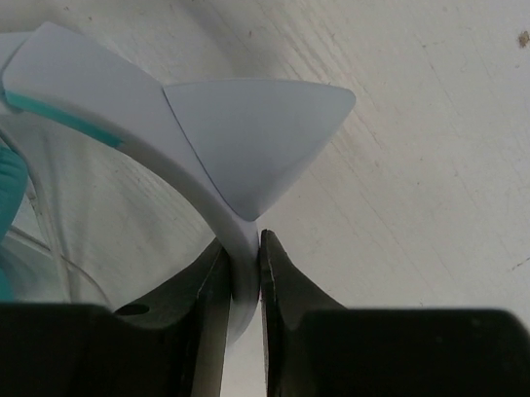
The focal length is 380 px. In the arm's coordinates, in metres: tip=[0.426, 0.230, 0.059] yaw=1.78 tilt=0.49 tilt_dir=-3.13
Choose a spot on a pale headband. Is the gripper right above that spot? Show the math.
Pale headband: pixel (137, 131)
Where the gripper would land: (247, 237)
Offset right in the image ~ -0.028 m
Offset up in the image ~ 0.053 m
Image right, in the arm's axes = (cos(yaw), sin(yaw)) = (cos(1.78), sin(1.78)) = (-0.208, 0.978)
Image up, in the arm's axes = (-sin(yaw), cos(yaw)) = (-0.978, -0.208)
Move = offset right * image right + offset up * image up = -0.028 * (-0.208, 0.978) + 0.053 * (-0.978, -0.208) = (-0.046, -0.038) m
New position = tip + move = (0.426, 0.230) + (-0.046, -0.038) = (0.380, 0.192) m
Distance to move = sqrt((-0.046)**2 + (-0.038)**2) = 0.060 m
Lined up (within 0.02 m)? 0.060 >= 0.02, so no
